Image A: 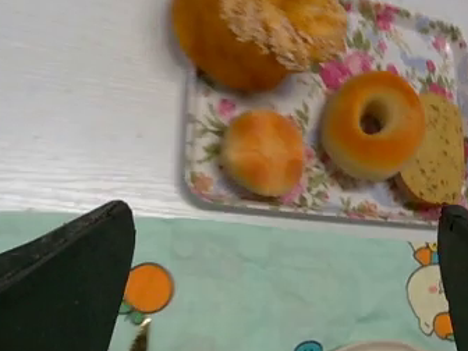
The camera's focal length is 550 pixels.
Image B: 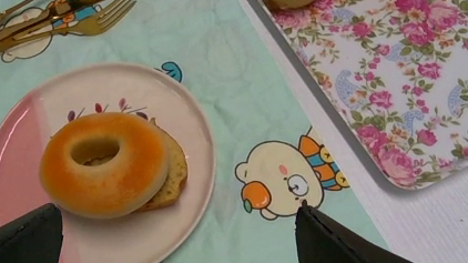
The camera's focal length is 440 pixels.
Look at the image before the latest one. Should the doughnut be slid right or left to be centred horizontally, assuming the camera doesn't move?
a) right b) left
b
